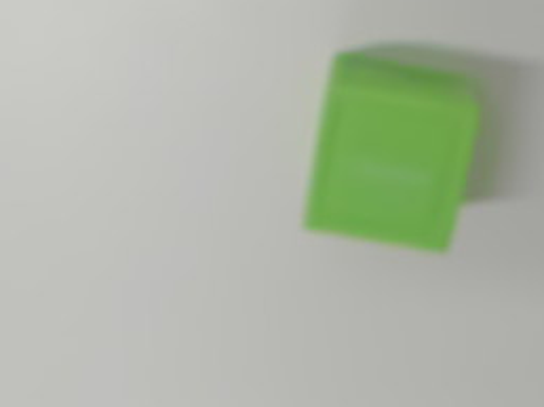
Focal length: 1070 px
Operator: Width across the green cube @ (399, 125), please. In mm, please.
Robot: 52mm
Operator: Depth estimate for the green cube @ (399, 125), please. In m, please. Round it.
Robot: 0.37m
